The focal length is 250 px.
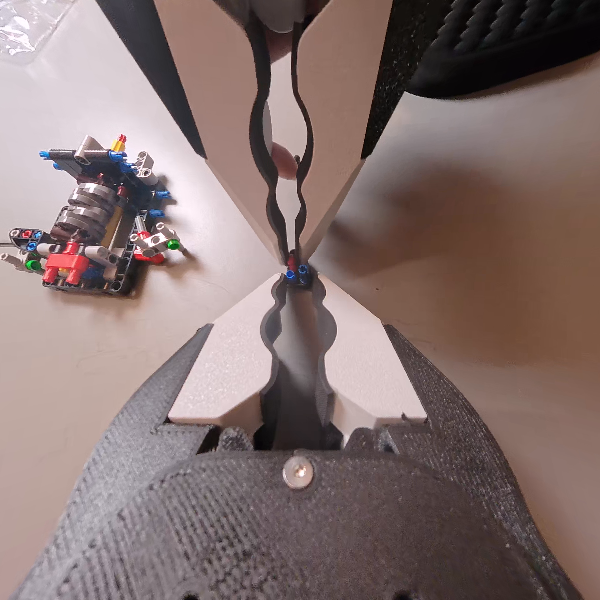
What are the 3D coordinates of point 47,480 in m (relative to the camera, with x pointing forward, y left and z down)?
(0.137, 0.137, 0.098)

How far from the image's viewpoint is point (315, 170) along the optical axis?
9.8cm

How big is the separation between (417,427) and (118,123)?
29.6 centimetres

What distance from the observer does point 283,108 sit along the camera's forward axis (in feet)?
0.655

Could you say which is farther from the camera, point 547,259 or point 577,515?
point 547,259

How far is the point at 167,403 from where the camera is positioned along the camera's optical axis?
67 mm

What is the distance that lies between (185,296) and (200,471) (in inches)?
5.07

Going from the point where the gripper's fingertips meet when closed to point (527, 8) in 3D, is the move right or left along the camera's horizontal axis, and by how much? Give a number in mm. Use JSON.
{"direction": "right", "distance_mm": 159}

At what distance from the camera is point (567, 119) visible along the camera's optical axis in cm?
17.1

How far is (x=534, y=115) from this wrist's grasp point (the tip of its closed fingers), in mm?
200

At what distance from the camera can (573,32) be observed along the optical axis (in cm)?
17.0

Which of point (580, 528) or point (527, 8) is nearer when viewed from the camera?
point (580, 528)

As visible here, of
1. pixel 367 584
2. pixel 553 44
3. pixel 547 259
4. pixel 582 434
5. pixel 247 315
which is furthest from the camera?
pixel 553 44

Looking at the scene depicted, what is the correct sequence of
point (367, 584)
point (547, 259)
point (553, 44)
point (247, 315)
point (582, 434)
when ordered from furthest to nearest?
point (553, 44) > point (547, 259) > point (582, 434) > point (247, 315) > point (367, 584)

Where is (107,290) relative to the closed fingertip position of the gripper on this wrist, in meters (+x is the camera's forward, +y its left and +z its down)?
(0.003, 0.119, 0.009)

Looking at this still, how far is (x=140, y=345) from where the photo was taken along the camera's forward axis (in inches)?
6.09

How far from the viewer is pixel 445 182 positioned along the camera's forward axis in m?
0.167

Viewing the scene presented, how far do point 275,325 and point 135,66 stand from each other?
294 mm

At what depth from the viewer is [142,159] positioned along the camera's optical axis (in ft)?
0.581

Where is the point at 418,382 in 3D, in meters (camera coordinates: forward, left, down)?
(0.073, -0.035, 0.024)

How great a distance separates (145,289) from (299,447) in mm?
136

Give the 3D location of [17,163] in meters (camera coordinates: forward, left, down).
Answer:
(0.209, 0.235, -0.114)

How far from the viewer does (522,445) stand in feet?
0.399

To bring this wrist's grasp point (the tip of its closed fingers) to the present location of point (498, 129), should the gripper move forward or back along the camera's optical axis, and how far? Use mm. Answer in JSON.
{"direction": "forward", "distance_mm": 22}

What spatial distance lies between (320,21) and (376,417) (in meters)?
0.107

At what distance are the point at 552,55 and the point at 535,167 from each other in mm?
91
